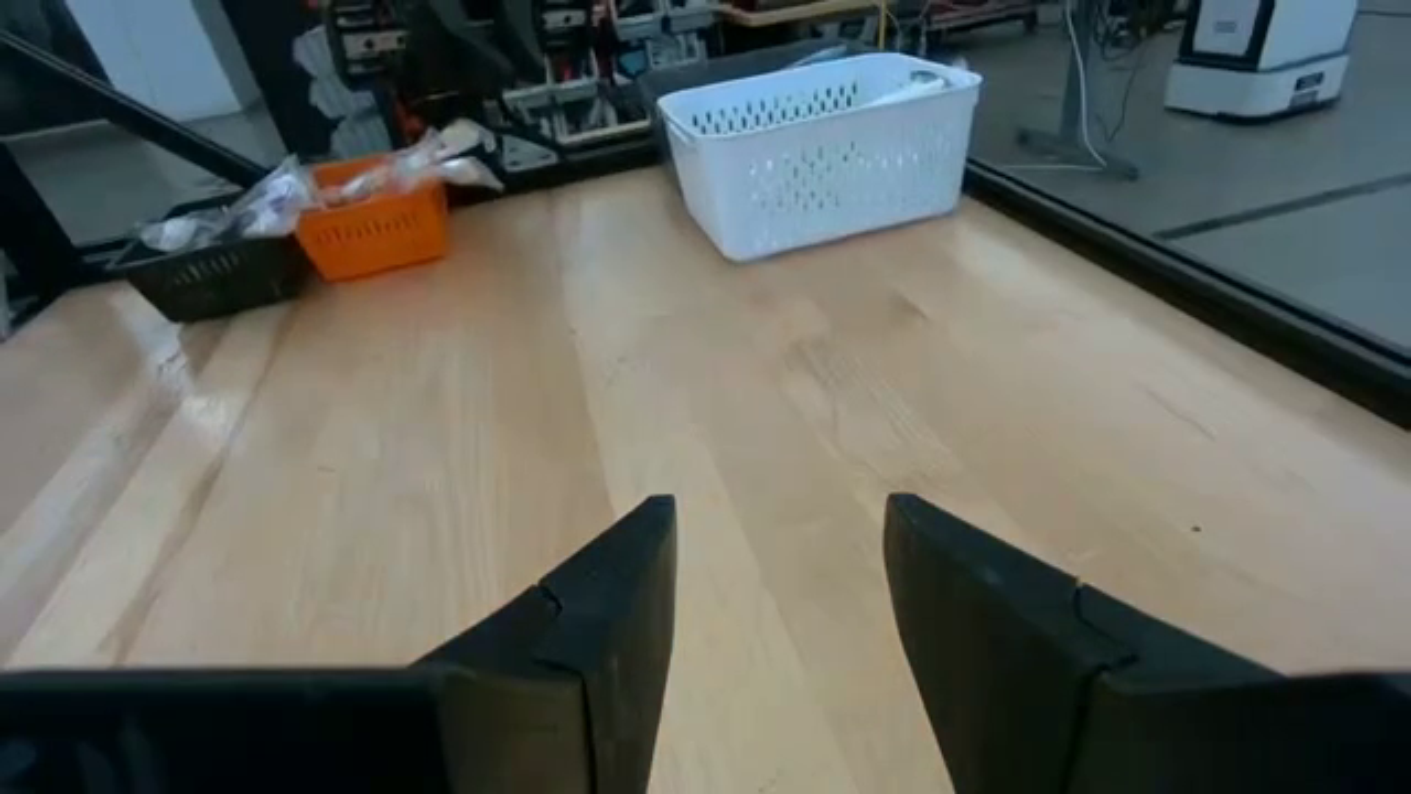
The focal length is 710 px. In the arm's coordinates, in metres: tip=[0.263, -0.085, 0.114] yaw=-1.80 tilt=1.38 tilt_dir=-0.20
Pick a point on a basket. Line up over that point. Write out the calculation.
Basket: pixel (810, 166)
Spot straight below the gripper: below the image
Error right in the image ≈ 0.045 m
Error up in the image ≈ 0.366 m
Image right, in the arm's axes = (cos(yaw), sin(yaw)) = (cos(-1.80), sin(-1.80)) = (-0.227, -0.974)
Image up, in the arm's axes = (-sin(yaw), cos(yaw)) = (0.974, -0.227)
Move = error right × image right + error up × image up = 0.045 × (-0.227, -0.974) + 0.366 × (0.974, -0.227) = (0.346, -0.127) m
Goal = tip + move = (0.263, -0.085) + (0.346, -0.127) = (0.609, -0.212) m
Distance to move = √(0.346² + (-0.127)²) = 0.369 m
Already lined up (within 0.02 m)? 0.369 ≥ 0.02, so no
